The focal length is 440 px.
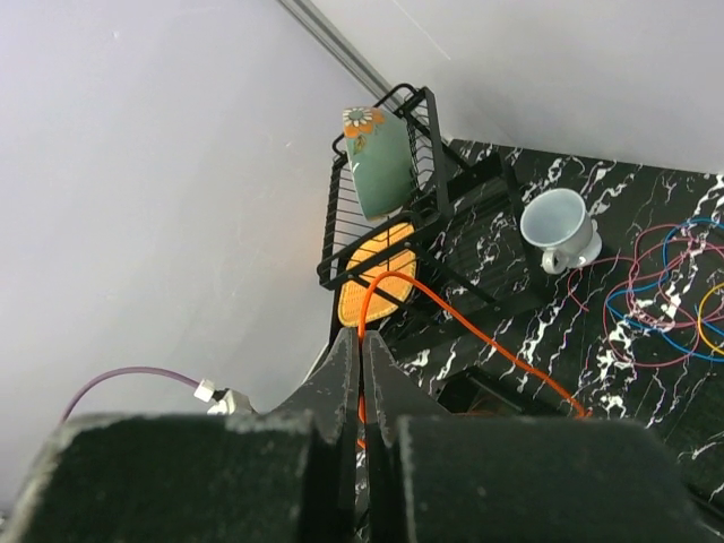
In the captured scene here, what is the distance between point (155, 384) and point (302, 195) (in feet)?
1.51

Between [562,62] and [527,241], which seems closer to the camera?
[562,62]

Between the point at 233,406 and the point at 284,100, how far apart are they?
543 millimetres

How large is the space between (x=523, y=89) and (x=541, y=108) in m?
0.04

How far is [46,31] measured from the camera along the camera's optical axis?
0.59 metres

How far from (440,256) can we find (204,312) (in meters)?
0.46

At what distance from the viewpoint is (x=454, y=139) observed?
93.3cm

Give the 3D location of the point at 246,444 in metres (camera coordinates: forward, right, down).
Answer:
(0.033, -0.009, 0.012)

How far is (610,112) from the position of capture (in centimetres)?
55.8

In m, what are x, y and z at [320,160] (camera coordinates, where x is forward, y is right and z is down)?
(0.858, -0.089, -0.225)

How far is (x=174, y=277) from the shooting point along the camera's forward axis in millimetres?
792

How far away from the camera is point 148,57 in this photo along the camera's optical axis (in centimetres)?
65.6

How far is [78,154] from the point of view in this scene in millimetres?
654

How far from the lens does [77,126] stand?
2.106ft

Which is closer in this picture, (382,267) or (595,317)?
(595,317)

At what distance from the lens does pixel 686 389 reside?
19.20 inches

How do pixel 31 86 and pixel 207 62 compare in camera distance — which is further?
pixel 207 62

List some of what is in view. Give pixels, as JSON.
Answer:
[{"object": "orange cable", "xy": [487, 339]}]
